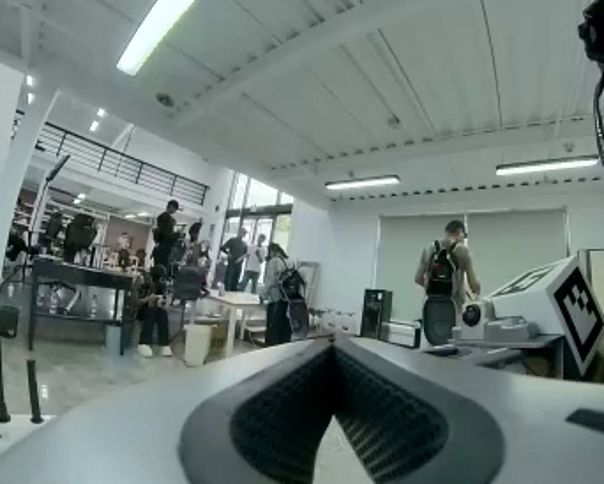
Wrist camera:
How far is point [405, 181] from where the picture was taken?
The depth is 429cm.
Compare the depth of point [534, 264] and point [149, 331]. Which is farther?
point [534, 264]
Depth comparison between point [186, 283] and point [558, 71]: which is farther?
Point [186, 283] lies farther out.
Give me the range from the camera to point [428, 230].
Looks like 474cm.
